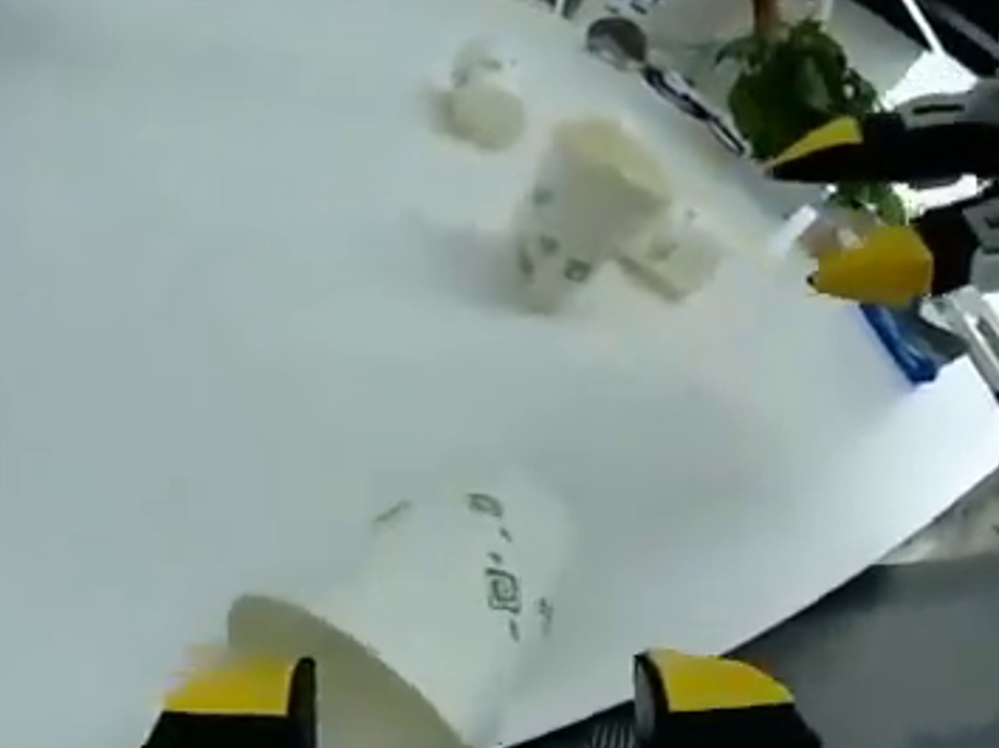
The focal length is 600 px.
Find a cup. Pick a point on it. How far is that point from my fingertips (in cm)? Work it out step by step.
Where the fingertips would meet: pixel (459, 615), depth: about 12.4 cm
Cup: pixel (599, 193), depth: about 26.8 cm
Forward = object depth - fingertip depth = 26.8 - 12.4 = 14.4 cm
Right of the fingertips: about 6.3 cm
Down from the fingertips: about -14.1 cm
Total distance = sqrt(forward^2 + right^2 + down^2) = sqrt(14.4^2 + 6.3^2 + (-14.1)^2) = 21.1 cm
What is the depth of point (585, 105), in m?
0.682
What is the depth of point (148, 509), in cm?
17.1
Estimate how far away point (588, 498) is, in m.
0.264
